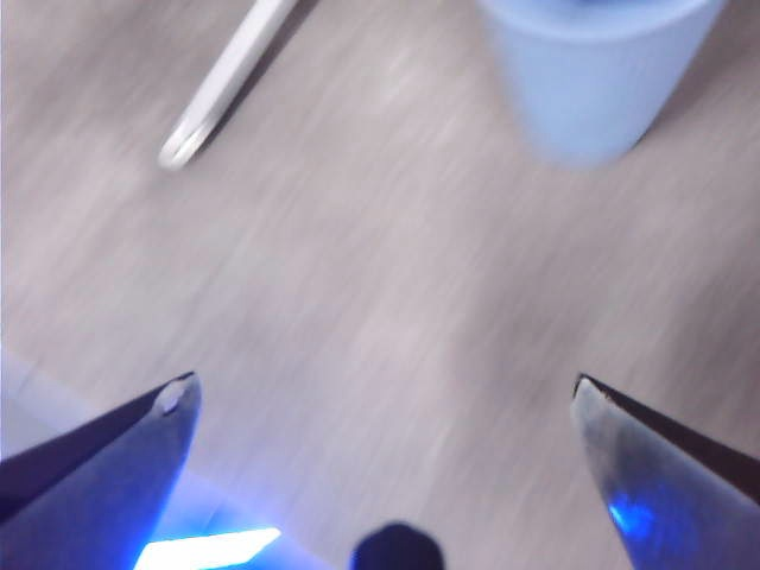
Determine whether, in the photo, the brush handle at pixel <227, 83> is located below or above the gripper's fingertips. Above
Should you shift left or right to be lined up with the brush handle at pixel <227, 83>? Left
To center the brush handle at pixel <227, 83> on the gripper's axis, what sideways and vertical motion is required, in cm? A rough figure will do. Left: 9 cm / up: 7 cm
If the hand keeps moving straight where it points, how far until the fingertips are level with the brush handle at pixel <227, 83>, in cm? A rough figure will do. 21 cm
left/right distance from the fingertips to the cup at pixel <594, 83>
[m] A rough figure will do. Right: 0.06 m
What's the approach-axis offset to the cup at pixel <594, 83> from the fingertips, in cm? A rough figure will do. 6 cm
